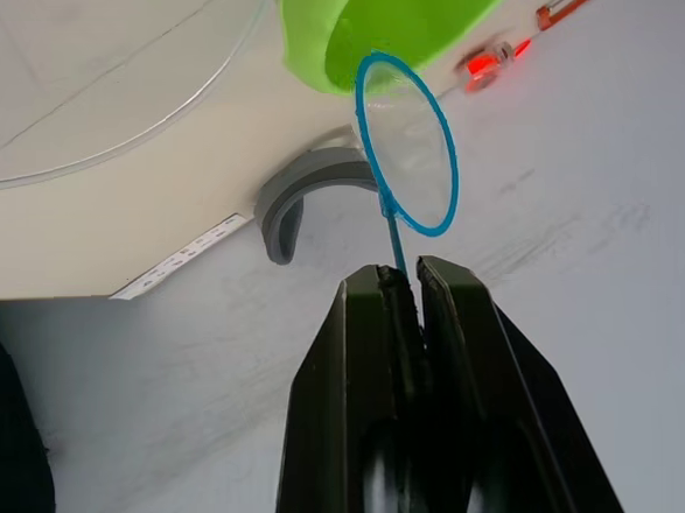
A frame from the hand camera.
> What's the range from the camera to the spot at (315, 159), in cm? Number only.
58.7
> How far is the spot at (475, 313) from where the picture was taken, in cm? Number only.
6.8
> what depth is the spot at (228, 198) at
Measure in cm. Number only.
60.3
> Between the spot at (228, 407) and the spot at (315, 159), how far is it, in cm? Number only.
45.2
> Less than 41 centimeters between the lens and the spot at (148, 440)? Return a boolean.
false
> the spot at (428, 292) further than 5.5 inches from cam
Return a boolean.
false
